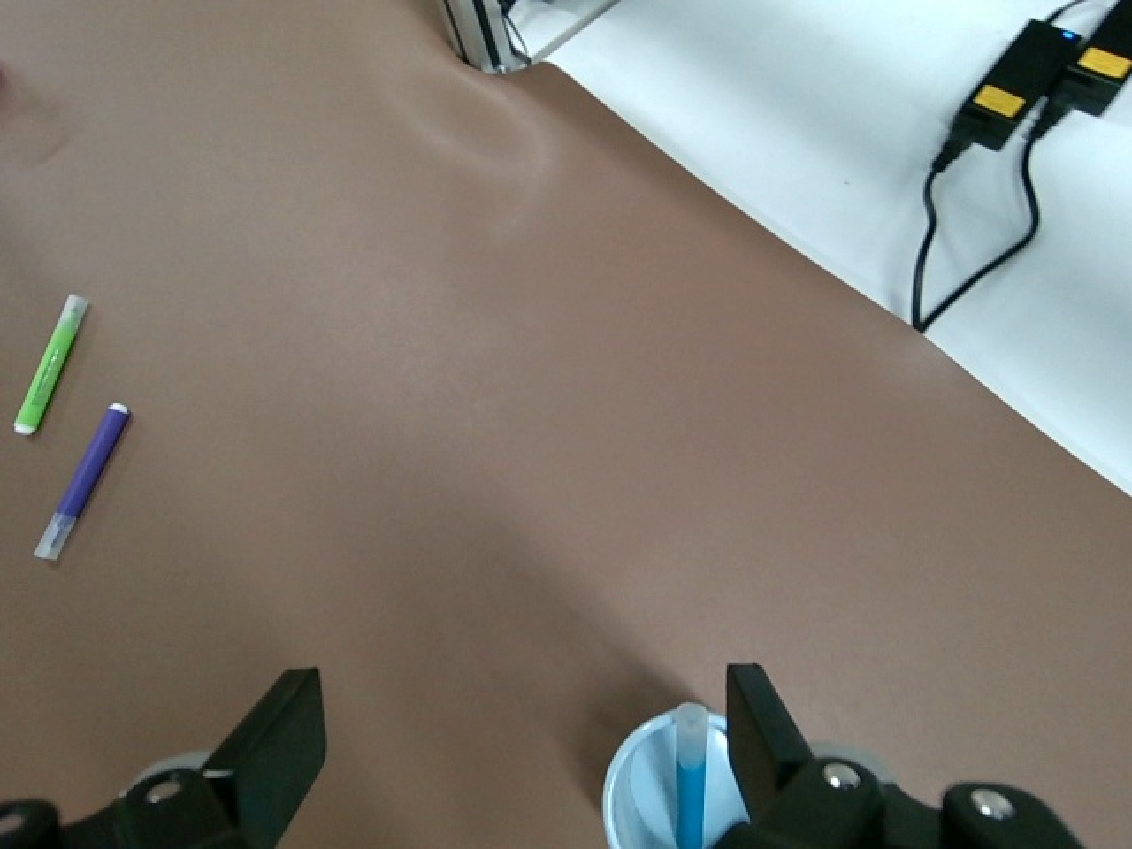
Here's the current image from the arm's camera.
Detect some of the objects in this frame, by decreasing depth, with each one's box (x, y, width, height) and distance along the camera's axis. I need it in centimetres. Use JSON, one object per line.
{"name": "green marker", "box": [14, 295, 74, 140], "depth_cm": 58.0}
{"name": "purple marker", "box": [34, 403, 95, 158], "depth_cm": 56.6}
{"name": "black power adapter", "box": [932, 19, 149, 153], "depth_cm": 53.1}
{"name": "light blue cup", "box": [603, 711, 145, 138], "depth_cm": 37.8}
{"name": "blue marker", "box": [676, 702, 33, 147], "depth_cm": 32.6}

